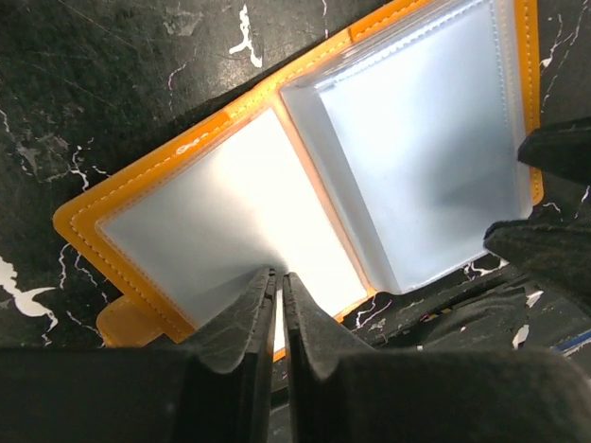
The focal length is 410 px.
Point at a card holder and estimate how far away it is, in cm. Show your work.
Position in the image: (342, 182)
Edge pixels: (98, 325), (537, 69)
Size in the image = √((537 - 98)² + (325 - 69)²) = 508 px
Real size ≈ 17.7 cm
Depth = focal length · real size / size in the image = 410 · 17.7 / 508 = 14.3 cm
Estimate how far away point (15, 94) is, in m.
0.102
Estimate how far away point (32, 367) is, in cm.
3.3
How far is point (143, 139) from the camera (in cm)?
11.8
